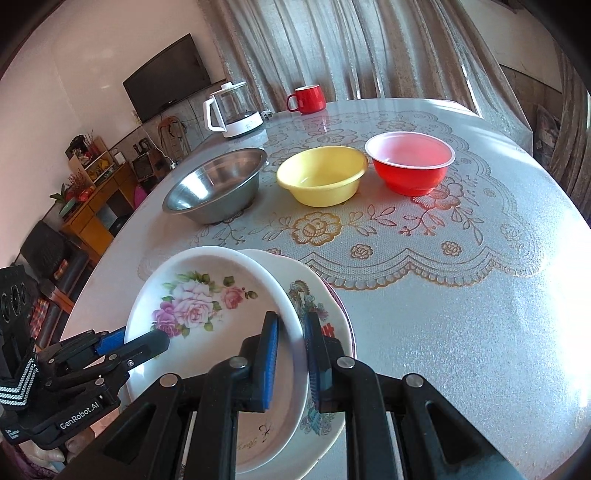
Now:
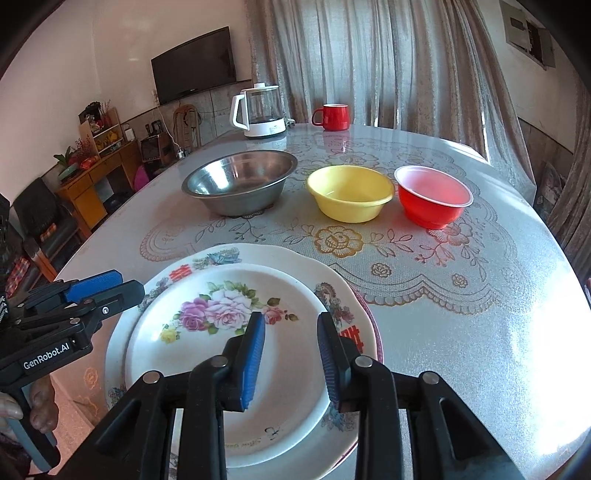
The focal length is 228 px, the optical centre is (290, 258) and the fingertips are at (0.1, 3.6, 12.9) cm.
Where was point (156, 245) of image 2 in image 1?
[150, 265]
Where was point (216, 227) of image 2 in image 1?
[201, 237]
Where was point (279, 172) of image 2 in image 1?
[252, 169]
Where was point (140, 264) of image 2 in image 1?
[139, 286]
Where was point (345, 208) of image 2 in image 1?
[319, 193]
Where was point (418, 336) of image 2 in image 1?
[405, 319]
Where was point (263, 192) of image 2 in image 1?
[237, 193]
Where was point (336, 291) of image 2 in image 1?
[310, 288]
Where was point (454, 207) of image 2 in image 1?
[435, 169]
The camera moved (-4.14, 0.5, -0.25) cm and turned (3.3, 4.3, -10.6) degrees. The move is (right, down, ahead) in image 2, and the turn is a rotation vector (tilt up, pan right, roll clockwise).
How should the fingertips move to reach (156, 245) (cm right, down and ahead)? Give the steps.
Match in image 1: (150, 265)
Lens distortion: too large to triangulate
Depth by eye ≈ 28.7 cm
Right of the camera ≈ -19.3 cm
Down from the camera ≈ -1.8 cm
From the fingertips = (right, down, depth) - fingertips = (-19.3, -1.8, 28.7) - (0.1, 3.6, 12.9) = (-19.4, -5.4, 15.8) cm
If I closed now, would that point be between the fingertips? no
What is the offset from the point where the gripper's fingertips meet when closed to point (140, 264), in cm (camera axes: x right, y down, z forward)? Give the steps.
Match in image 1: (139, 286)
Lens distortion: too large to triangulate
Depth by eye ≈ 26.2 cm
Right of the camera ≈ -20.5 cm
Down from the camera ≈ 0.8 cm
From the fingertips = (right, down, depth) - fingertips = (-20.5, 0.8, 26.2) - (0.1, 3.6, 12.9) = (-20.6, -2.8, 13.3) cm
If I closed now, would that point be between the fingertips? no
